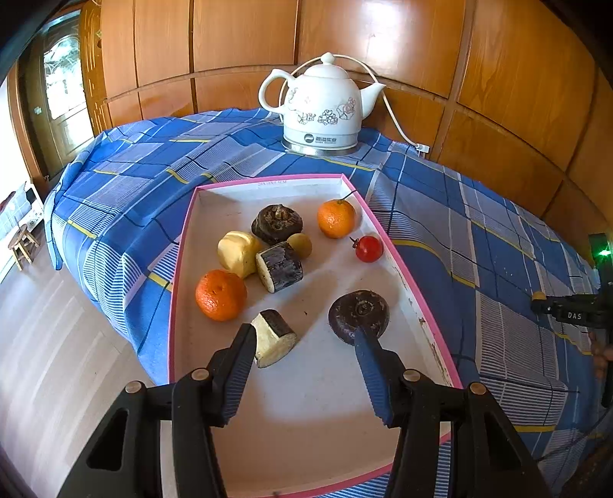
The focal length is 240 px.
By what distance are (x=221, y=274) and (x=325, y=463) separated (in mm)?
151

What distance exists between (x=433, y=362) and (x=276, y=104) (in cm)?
67.7

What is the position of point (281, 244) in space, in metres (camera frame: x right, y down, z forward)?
(-0.018, -0.018, 0.186)

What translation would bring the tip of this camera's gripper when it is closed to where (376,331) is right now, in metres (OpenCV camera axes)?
(0.051, 0.010, 0.026)

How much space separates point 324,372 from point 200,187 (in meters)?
0.241

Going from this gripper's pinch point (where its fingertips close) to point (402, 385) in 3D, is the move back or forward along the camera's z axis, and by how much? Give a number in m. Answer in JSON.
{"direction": "back", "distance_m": 0.059}

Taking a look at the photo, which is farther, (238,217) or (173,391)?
(238,217)

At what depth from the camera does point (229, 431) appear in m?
0.124

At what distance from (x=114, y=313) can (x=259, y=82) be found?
2.135 ft

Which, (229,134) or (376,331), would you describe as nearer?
(376,331)

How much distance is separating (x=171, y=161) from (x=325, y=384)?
1.507 feet

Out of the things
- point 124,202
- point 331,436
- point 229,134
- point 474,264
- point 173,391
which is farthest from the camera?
point 229,134

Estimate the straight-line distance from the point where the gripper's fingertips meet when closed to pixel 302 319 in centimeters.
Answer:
5.4

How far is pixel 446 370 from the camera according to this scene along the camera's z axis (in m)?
0.135

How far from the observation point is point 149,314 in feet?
0.602

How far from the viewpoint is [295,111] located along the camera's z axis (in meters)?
0.345

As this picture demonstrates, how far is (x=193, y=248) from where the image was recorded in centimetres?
21.5

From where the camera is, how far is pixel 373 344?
97 mm

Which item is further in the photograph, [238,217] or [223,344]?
[238,217]

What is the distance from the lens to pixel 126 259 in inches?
7.37

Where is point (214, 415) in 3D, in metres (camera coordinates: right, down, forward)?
(-0.029, 0.048, 0.061)

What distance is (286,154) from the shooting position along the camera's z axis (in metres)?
0.385

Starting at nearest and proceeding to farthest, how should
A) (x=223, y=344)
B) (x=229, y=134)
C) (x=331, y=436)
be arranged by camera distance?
(x=331, y=436), (x=223, y=344), (x=229, y=134)

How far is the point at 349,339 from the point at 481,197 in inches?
17.92

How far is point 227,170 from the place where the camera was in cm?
32.0

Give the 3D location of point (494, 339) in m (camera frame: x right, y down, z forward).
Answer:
(0.197, 0.076, 0.177)

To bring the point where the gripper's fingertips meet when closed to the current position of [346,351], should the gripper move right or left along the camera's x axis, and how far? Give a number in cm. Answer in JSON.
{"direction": "right", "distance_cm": 3.2}
